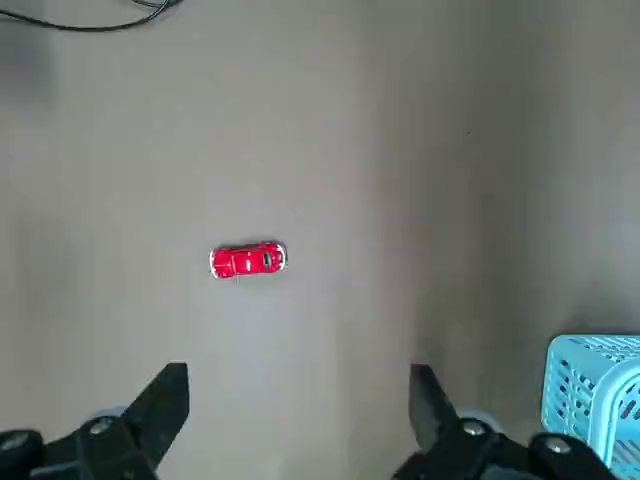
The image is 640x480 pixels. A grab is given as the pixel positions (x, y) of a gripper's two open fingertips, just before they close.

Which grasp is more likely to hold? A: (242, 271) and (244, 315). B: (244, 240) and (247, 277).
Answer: B

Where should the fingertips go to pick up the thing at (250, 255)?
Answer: [[244, 241], [249, 277]]

